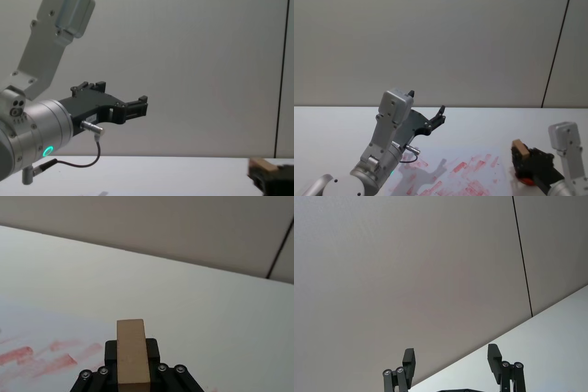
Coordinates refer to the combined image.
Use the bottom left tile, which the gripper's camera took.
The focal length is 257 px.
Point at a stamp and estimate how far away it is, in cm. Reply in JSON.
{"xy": [131, 344], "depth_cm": 15.5}
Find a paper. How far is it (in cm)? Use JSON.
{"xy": [15, 333], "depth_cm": 29.4}
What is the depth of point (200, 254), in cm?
39.4
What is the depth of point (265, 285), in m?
0.35
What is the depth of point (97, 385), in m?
0.13
